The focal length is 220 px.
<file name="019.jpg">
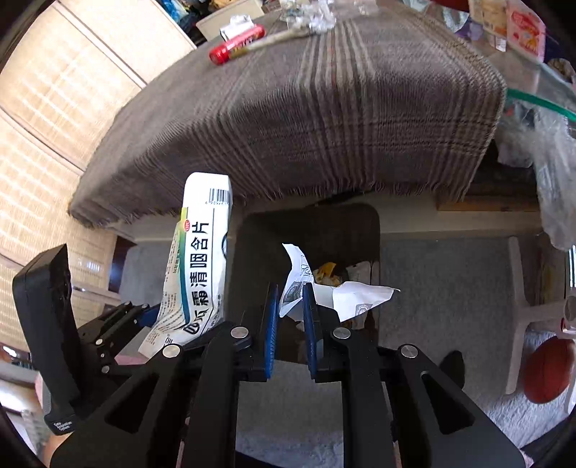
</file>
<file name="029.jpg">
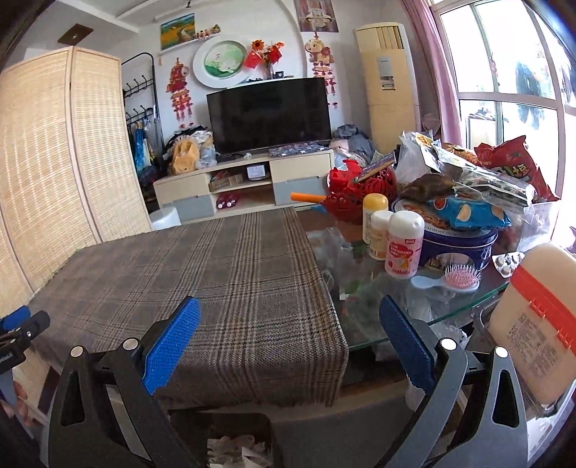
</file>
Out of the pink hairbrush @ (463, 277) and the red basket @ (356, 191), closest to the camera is the pink hairbrush.
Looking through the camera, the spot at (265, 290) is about 35.7 cm away.
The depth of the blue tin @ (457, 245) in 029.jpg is 28.8 cm.
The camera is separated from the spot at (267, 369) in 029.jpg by 23.5 cm.
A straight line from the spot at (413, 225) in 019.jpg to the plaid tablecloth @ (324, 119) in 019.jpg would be 33.2 cm long.
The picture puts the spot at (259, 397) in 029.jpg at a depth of 27.6 cm.
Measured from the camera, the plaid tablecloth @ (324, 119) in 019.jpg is 15.9 cm away.
